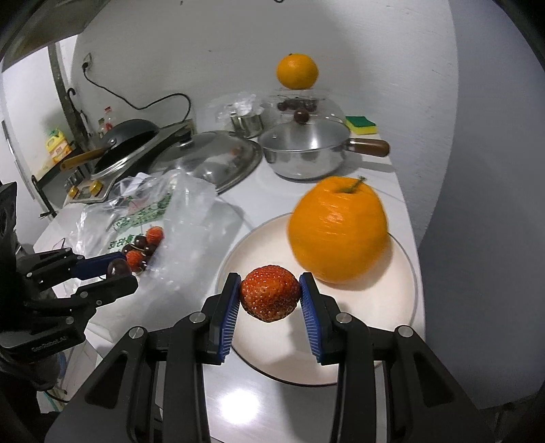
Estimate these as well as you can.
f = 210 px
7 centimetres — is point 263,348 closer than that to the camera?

No.

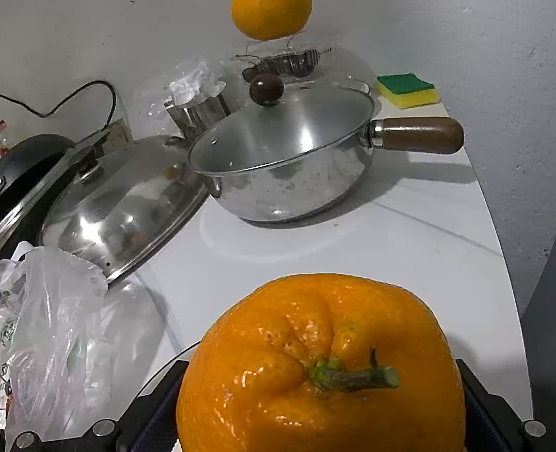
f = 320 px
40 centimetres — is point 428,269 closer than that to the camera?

Yes.

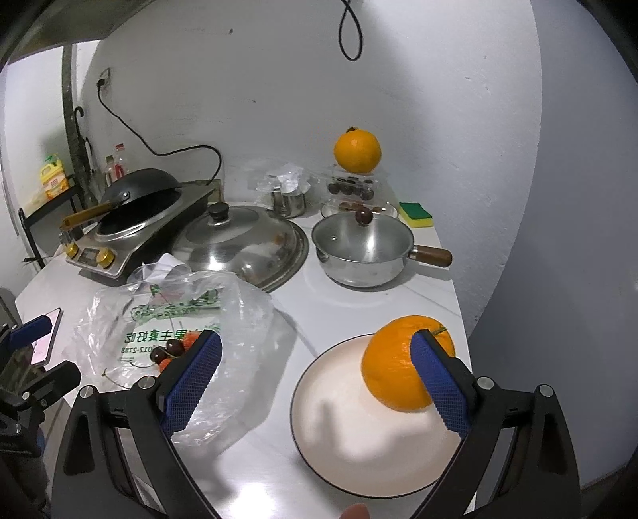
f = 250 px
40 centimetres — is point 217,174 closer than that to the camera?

No.

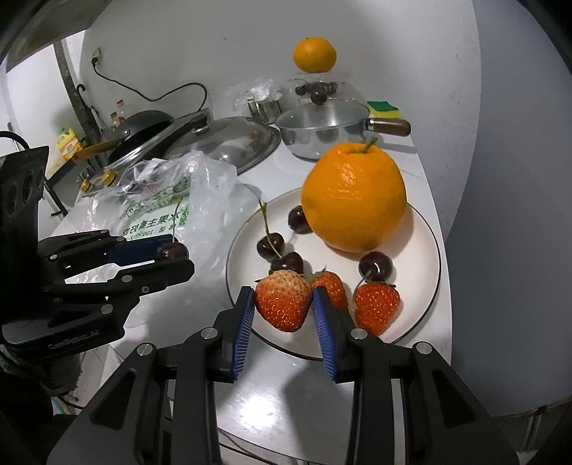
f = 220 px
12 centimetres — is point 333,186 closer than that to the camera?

No.

